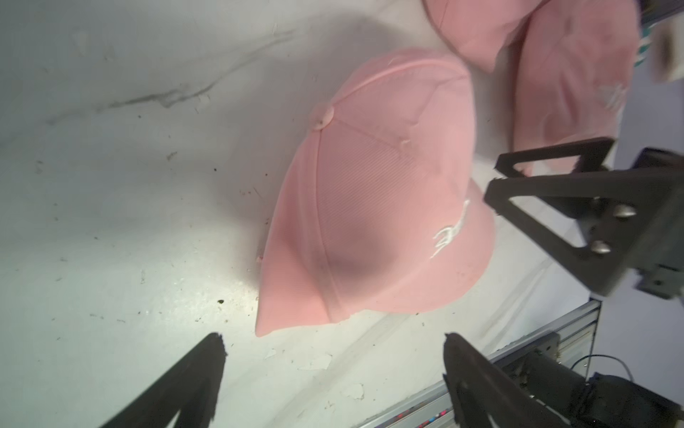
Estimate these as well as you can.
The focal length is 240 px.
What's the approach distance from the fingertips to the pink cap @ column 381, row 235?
Something like 0.038 m.
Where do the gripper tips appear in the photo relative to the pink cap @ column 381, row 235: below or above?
The gripper tips appear below the pink cap @ column 381, row 235 in the photo.
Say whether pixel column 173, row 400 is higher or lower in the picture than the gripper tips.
Pixel column 173, row 400 is lower in the picture.
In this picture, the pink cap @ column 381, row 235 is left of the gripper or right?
Right, I think.
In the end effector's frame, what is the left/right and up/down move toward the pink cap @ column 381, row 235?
Shift 0.022 m to the right and 0.025 m up.
